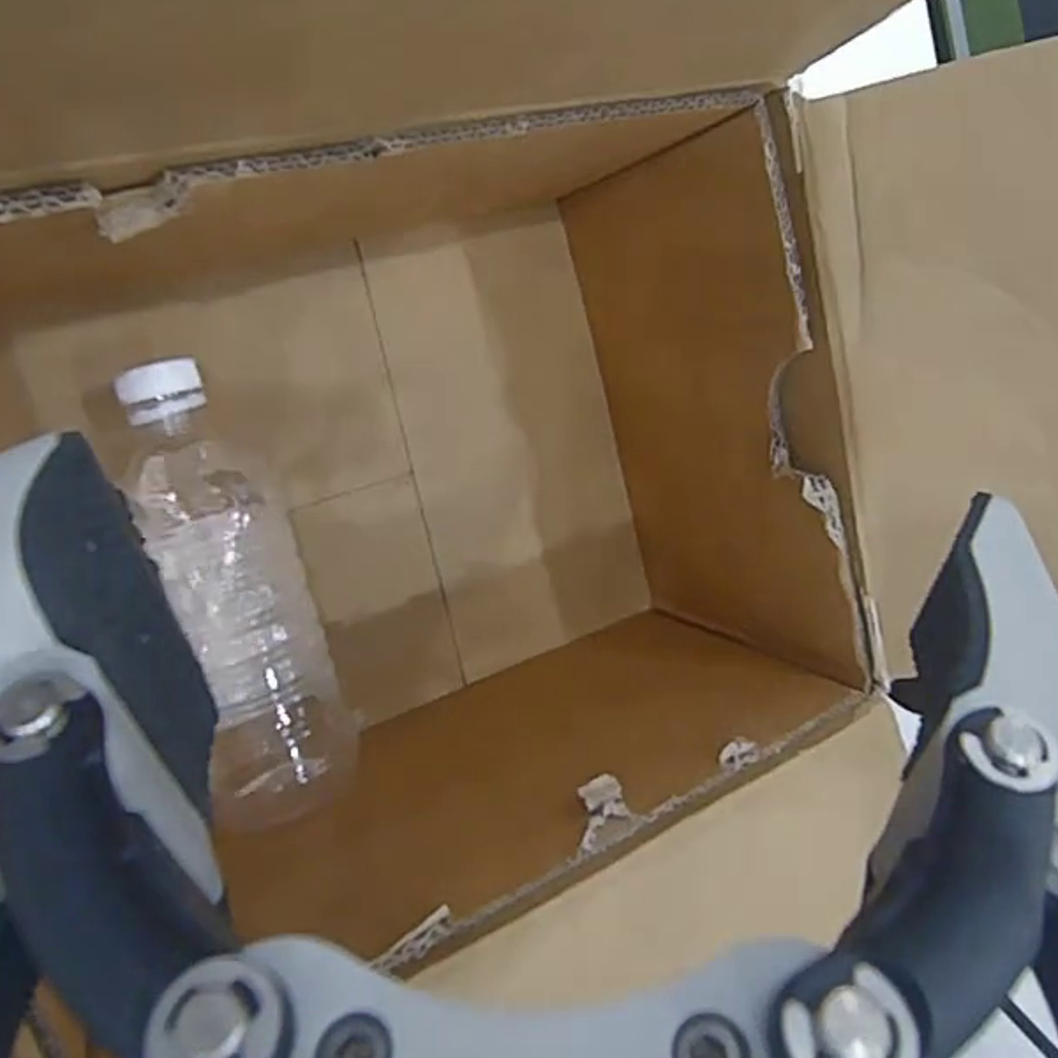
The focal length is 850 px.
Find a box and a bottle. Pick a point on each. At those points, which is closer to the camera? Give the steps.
Box: pixel (573, 372), depth ≈ 43.8 cm
Bottle: pixel (226, 595), depth ≈ 32.6 cm
Comparison: 32.6 < 43.8
Answer: bottle
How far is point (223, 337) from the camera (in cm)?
36.1
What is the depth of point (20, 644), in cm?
8.5
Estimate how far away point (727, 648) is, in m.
0.40
